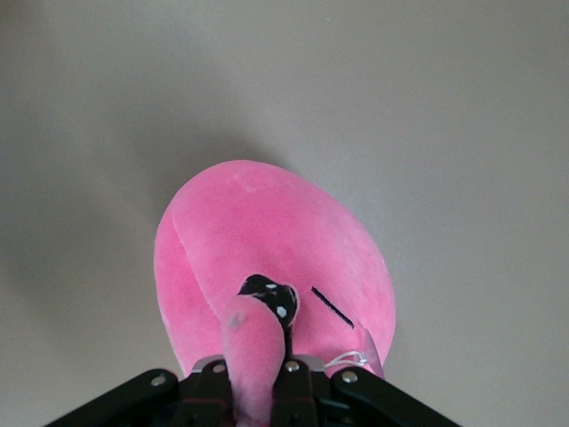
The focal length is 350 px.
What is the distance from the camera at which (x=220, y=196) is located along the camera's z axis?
0.904 feet

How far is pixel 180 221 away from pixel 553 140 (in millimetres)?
367

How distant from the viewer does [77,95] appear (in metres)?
0.345

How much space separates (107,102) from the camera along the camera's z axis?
0.345 m

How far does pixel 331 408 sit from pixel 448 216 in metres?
0.294

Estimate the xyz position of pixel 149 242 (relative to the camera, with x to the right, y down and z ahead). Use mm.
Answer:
(-142, 29, 357)

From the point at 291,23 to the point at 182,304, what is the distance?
28.1cm

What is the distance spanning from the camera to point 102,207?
0.354 m

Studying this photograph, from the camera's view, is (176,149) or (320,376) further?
(176,149)

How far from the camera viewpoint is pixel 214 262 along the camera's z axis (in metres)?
0.238

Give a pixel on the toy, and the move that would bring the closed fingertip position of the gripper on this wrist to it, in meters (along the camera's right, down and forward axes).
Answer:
(252, 357), offset (-0.002, -0.006, -0.034)

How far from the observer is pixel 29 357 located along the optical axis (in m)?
0.367

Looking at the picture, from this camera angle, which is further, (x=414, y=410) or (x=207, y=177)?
(x=207, y=177)

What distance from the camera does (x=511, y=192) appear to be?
13.71 inches

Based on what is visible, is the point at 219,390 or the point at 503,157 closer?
the point at 219,390

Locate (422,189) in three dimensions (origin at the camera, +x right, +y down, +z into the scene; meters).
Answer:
(0.138, -0.025, 0.349)

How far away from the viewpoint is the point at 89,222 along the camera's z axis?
355 millimetres
